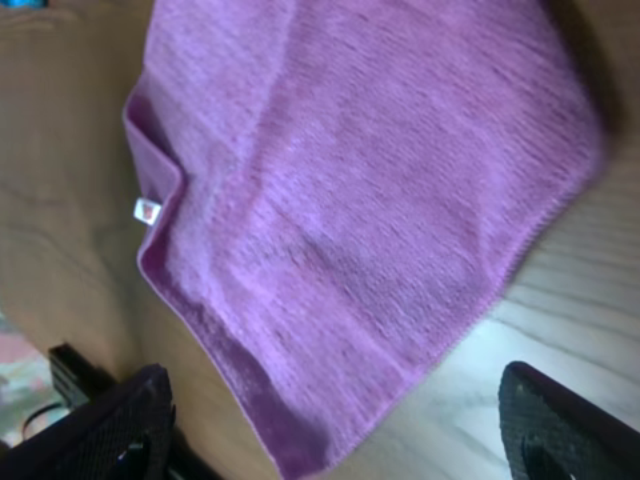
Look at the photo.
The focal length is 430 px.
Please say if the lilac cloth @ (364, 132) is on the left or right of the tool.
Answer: right
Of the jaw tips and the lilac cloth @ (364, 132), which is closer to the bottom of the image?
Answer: the jaw tips
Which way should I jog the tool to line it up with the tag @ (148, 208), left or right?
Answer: left
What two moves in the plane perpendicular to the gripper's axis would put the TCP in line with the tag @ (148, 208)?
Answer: 0.142 meters to the left; 0.048 meters down
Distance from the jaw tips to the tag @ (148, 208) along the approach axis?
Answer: 0.243 meters
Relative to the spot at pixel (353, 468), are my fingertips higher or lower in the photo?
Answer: higher
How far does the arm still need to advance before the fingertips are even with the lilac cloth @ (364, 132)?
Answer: 0.140 meters
